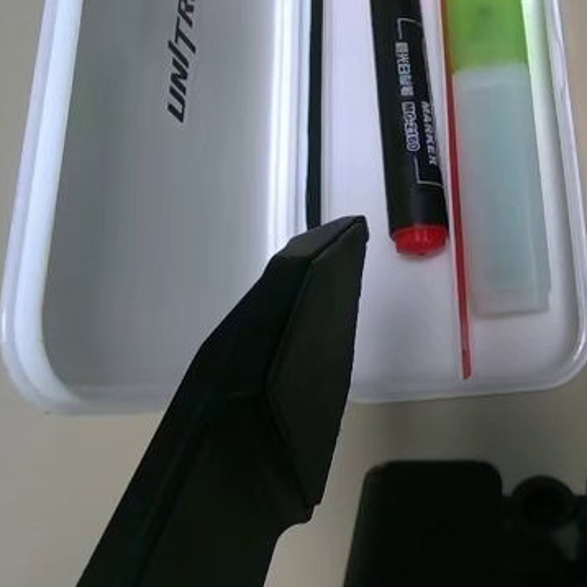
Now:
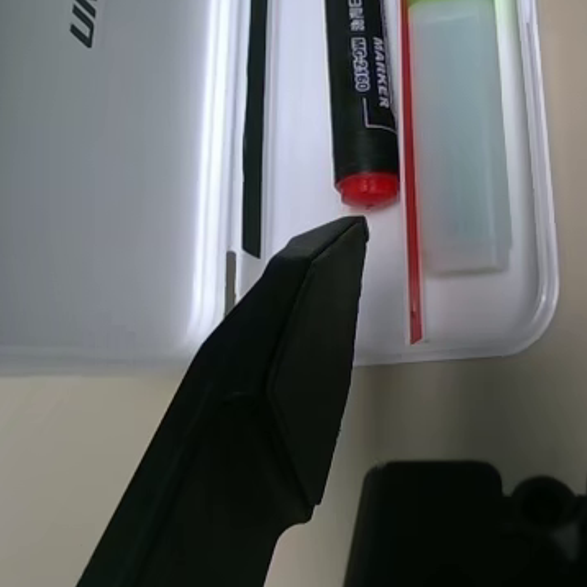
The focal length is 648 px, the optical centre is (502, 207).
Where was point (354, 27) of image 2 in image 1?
[404, 92]
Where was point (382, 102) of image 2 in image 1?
[431, 160]
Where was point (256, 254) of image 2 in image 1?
hidden
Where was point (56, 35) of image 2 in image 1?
[153, 113]
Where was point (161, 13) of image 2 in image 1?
[236, 86]
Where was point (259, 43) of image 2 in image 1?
[316, 106]
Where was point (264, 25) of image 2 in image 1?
[320, 90]
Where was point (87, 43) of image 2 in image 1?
[180, 118]
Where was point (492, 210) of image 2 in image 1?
[532, 257]
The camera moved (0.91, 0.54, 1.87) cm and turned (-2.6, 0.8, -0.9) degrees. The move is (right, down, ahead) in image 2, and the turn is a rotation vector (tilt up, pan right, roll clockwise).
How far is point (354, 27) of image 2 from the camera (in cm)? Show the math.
Same point in image 1: (404, 92)
Lens distortion: small
With the camera's turn undone = (404, 92) rotated by (2.6, -0.8, 0.9) degrees = (396, 59)
Shift in x = 396 − 354 = 42 px
Pixels from centre = 396 − 502 = -106 px
Depth = (focal length × move right − pixels from centre × move ahead) / shift = (648 × 0.91 − (-106) × 1.87) / 42 = (589.68 − (-198.22)) / 42 = 787.9 / 42 = 18.8 cm
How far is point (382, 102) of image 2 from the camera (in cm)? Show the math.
Same point in image 1: (431, 160)
Lens distortion: small
With the camera's turn undone = (431, 160) rotated by (2.6, -0.8, 0.9) degrees = (422, 129)
Shift in x = 422 − 382 = 40 px
Pixels from centre = 422 − 502 = -80 px
Depth = (focal length × move right − pixels from centre × move ahead) / shift = (648 × 0.91 − (-80) × 1.87) / 40 = (589.68 − (-149.6)) / 40 = 739.28 / 40 = 18.5 cm
